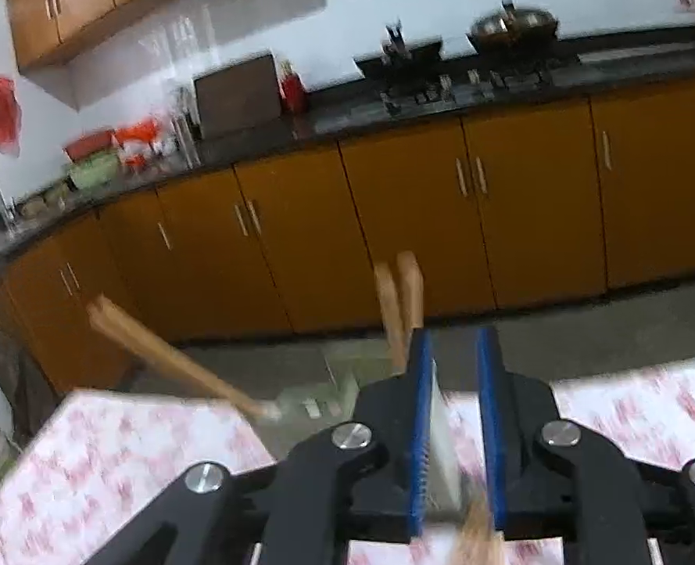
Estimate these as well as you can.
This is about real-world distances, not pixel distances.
distance pixel x=110, y=553 to pixel x=514, y=105 ... 5 feet
viewer distance to pixel x=261, y=278 ... 6 feet
pixel x=682, y=505 or pixel x=675, y=34 farther away ... pixel x=675, y=34
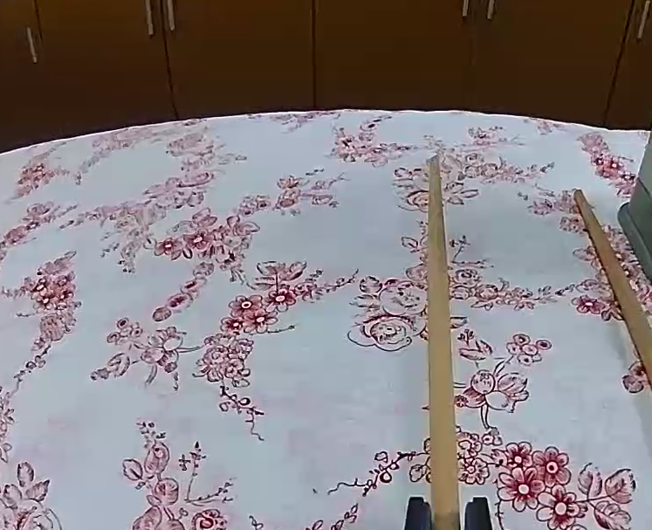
distance pixel x=345, y=56 to pixel x=116, y=249 ... 4 feet
viewer distance to pixel x=345, y=56 ... 4 feet
pixel x=491, y=440 or pixel x=421, y=196 farther away ... pixel x=421, y=196
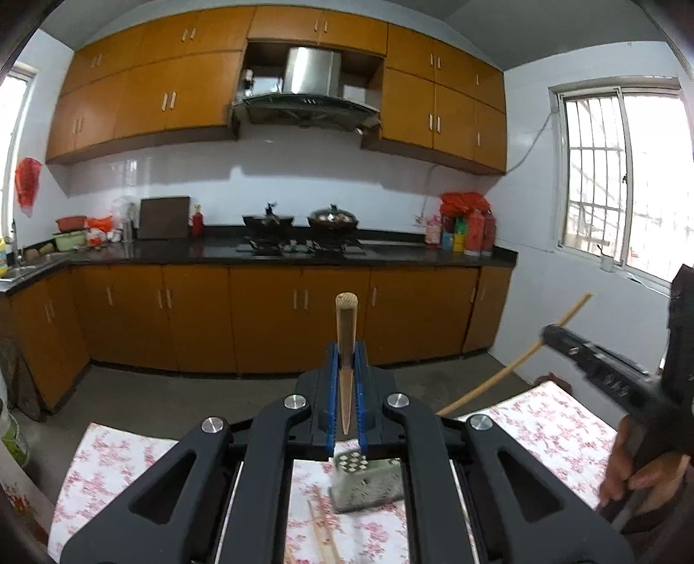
distance pixel x=205, y=96 to pixel x=450, y=129 ... 5 feet
viewer distance to pixel x=231, y=78 ... 4 feet
